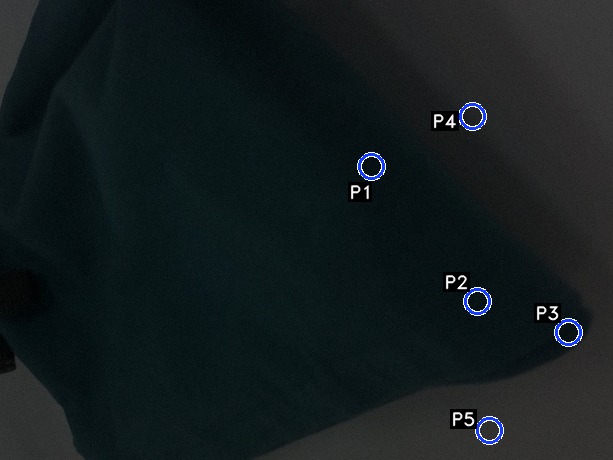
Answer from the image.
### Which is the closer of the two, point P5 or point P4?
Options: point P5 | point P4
point P4

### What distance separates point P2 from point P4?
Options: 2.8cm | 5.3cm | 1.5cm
5.3cm

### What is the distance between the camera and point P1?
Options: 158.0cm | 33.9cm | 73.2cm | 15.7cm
15.7cm

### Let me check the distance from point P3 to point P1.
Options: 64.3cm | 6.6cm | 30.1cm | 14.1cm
6.6cm

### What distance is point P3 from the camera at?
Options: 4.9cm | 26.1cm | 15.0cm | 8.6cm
15.0cm

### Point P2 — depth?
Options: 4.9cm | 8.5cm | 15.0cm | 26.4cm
15.0cm

